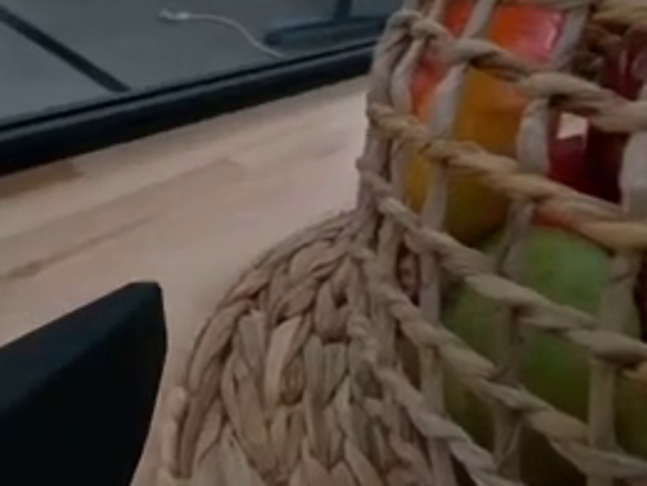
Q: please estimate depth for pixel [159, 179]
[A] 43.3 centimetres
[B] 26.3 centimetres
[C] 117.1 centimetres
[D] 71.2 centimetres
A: A
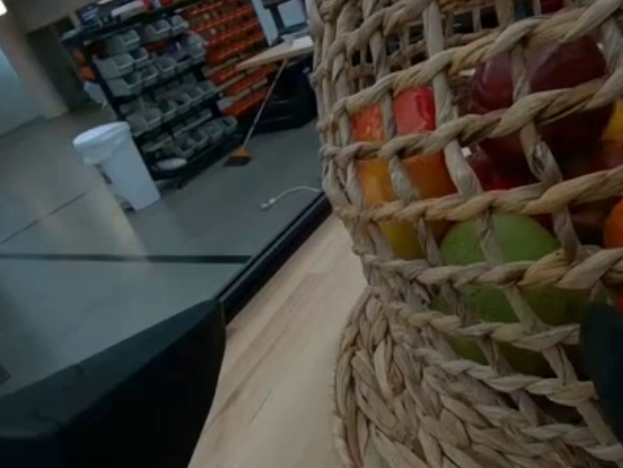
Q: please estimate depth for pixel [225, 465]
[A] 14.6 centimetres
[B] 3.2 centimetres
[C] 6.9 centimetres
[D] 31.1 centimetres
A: D
